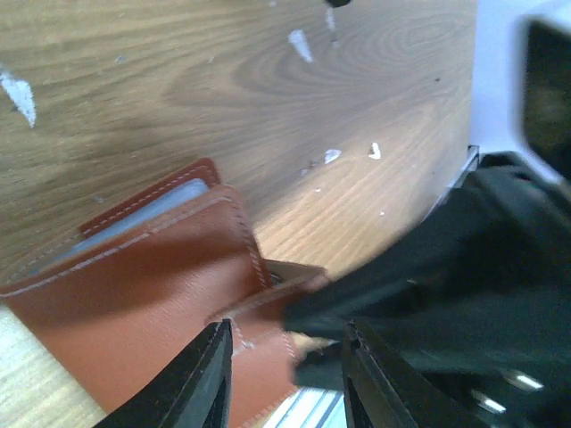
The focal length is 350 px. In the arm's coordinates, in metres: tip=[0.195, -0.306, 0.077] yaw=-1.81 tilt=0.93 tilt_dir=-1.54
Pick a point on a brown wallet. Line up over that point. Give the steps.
Brown wallet: at (113, 300)
Going straight down, the gripper lands at: (206, 308)
Gap right in the picture ≈ -0.025 m
Gap up in the picture ≈ 0.008 m
Picture right, in the arm's axes = (cos(yaw), sin(yaw)) = (cos(-1.81), sin(-1.81)) = (-0.237, -0.972)
Picture up, in the arm's axes = (-sin(yaw), cos(yaw)) = (0.972, -0.237)
Move = gap right × picture right + gap up × picture up = -0.025 × (-0.237, -0.972) + 0.008 × (0.972, -0.237) = (0.014, 0.022) m
Target = tip + move = (0.195, -0.306) + (0.014, 0.022) = (0.209, -0.284) m
Distance to move = √(0.014² + 0.022²) = 0.026 m
Lined up already (within 0.02 m)? 0.026 ≥ 0.02, so no
